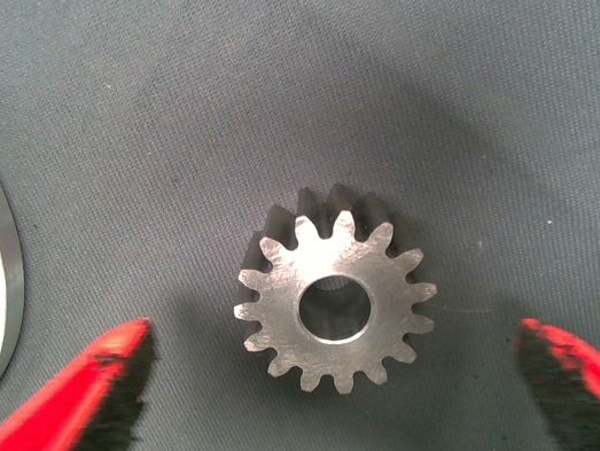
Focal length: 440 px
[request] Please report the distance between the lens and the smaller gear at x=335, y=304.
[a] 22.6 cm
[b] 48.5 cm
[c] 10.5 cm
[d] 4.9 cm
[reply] c
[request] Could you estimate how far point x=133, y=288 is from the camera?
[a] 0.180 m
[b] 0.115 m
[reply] b
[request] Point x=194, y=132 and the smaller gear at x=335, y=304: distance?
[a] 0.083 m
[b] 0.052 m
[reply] b
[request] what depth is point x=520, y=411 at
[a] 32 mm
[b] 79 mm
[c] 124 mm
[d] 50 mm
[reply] c
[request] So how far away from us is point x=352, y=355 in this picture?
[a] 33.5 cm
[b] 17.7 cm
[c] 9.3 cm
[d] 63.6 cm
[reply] c
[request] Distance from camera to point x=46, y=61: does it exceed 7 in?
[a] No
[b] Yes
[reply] a
